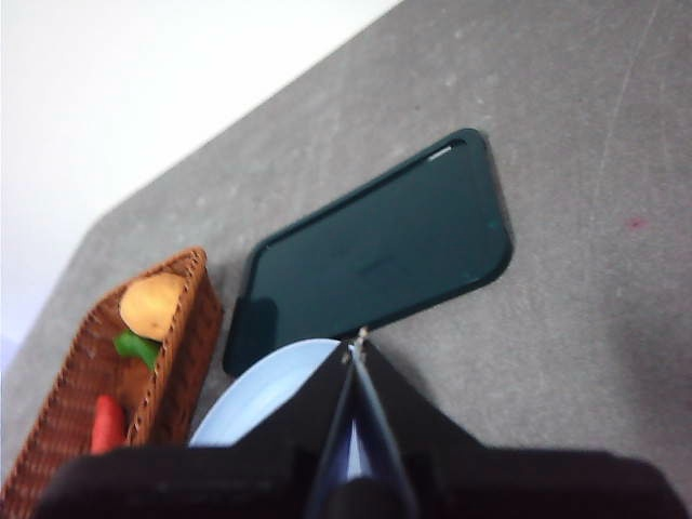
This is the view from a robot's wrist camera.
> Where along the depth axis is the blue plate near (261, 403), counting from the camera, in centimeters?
36.2 centimeters or so.
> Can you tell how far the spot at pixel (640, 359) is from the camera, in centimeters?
Its depth is about 23.7 centimeters.
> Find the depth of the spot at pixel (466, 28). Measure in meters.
It's 0.524 meters away.
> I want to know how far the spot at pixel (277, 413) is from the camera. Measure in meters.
0.090 meters or so.
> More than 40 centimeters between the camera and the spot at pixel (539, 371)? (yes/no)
no
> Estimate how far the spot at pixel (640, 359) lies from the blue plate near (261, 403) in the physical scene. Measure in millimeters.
About 249 millimeters.
